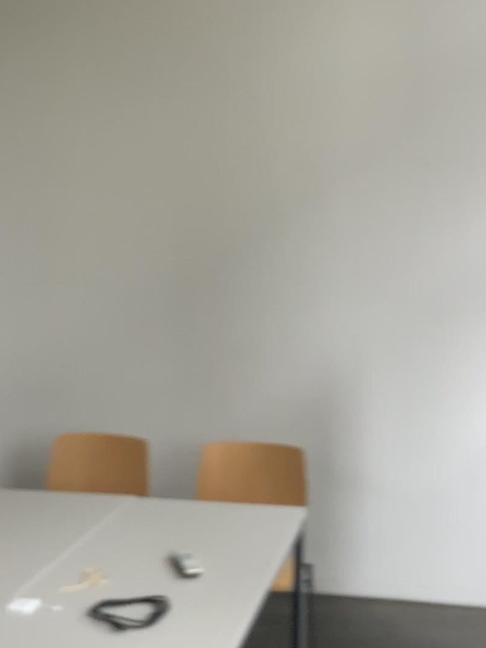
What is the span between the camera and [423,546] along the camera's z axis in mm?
4331

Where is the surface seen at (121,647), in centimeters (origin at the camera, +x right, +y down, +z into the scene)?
(-27, 71, 214)

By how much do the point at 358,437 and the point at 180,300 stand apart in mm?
1010

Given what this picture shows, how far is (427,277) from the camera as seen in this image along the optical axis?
167 inches

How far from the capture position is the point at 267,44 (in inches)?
169

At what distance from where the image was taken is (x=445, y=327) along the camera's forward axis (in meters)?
4.24

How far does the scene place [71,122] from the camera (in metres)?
4.50

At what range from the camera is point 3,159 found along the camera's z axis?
4579 millimetres

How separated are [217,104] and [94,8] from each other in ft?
2.28

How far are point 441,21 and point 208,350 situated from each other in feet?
5.67

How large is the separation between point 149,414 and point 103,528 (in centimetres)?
155

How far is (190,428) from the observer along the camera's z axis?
449cm

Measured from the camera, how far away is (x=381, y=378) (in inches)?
170

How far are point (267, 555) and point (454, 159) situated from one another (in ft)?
6.92

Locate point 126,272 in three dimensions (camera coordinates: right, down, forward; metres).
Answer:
(-0.53, -0.23, 4.51)

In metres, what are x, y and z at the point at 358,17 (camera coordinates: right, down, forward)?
(0.49, -1.30, 4.19)

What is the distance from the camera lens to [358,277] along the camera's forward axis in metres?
4.29
